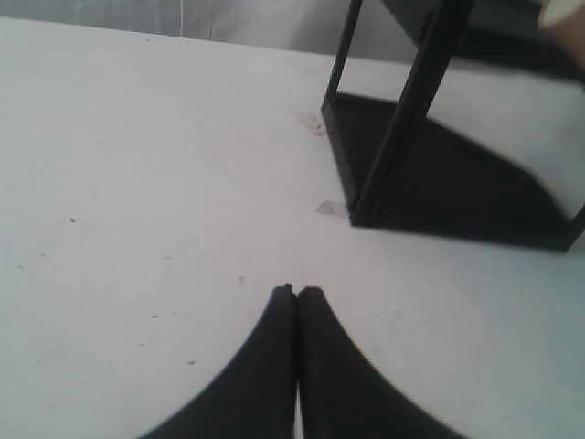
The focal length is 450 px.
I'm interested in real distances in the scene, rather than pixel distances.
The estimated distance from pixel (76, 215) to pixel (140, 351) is 129 mm.
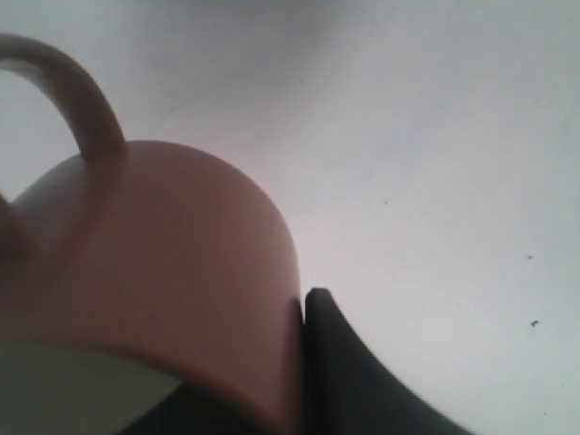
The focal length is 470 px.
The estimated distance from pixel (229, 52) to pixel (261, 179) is 50 mm.
